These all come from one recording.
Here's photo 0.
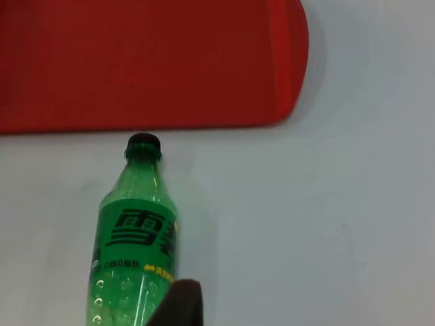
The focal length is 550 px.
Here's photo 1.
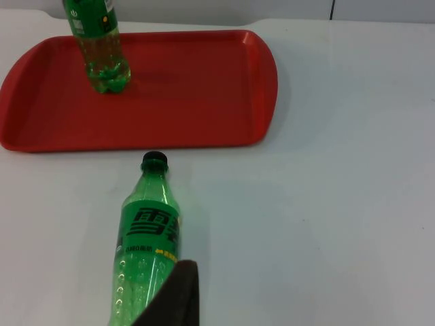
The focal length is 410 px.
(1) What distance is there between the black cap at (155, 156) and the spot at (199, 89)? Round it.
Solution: 18 centimeters
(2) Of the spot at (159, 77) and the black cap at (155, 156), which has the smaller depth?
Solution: the black cap at (155, 156)
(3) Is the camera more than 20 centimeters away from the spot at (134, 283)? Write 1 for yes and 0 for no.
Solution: 1
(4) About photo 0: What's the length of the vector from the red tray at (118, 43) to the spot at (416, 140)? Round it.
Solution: 34 centimeters
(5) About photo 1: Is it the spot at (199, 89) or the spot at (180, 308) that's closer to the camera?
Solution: the spot at (180, 308)
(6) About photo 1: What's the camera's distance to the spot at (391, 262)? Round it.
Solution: 42 centimeters
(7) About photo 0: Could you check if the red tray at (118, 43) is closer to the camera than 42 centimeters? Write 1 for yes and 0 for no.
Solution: 0
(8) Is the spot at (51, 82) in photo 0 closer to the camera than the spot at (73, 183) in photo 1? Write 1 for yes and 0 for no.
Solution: 0
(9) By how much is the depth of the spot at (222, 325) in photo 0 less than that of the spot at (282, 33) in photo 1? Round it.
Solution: 30 centimeters
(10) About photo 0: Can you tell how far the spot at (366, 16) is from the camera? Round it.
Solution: 64 centimeters
